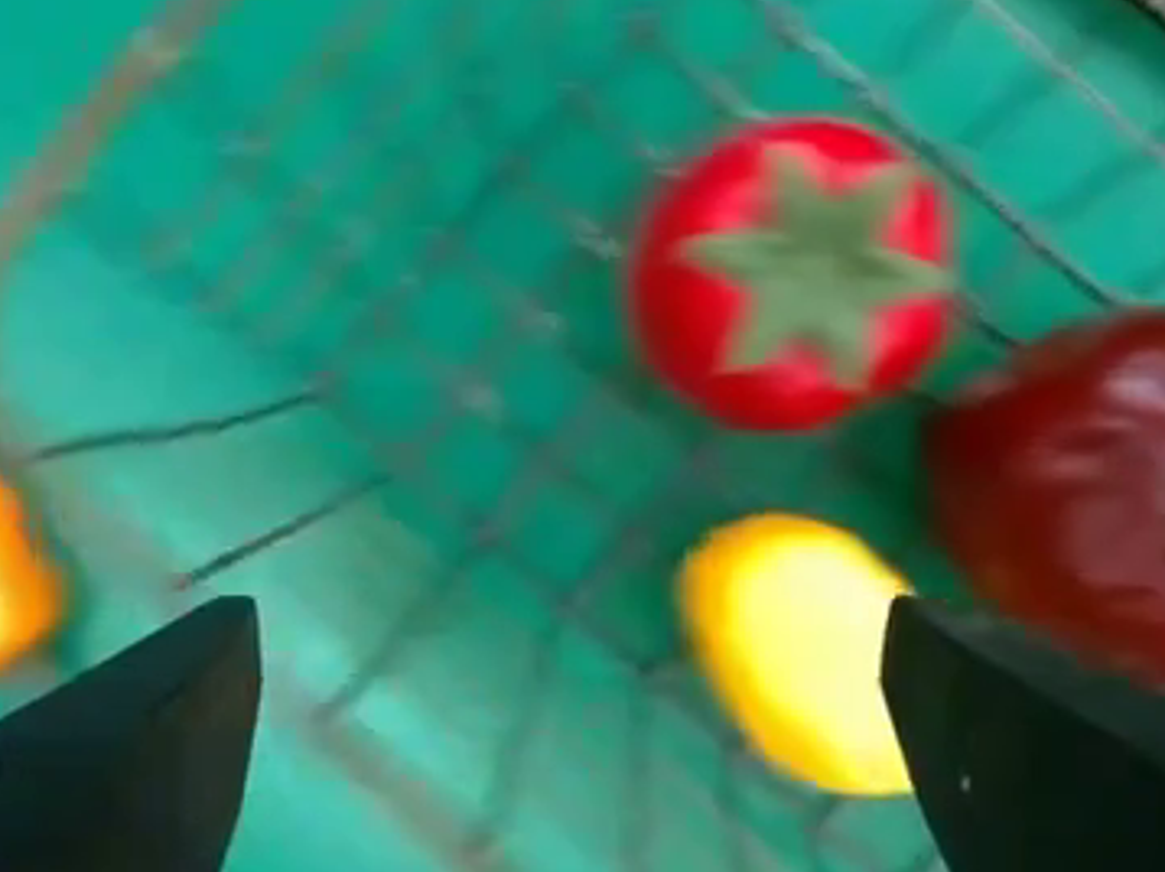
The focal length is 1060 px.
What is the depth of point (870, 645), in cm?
22.6
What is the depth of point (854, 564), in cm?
23.1
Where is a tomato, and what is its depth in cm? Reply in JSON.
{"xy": [789, 268], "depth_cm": 20.9}
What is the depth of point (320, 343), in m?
0.27
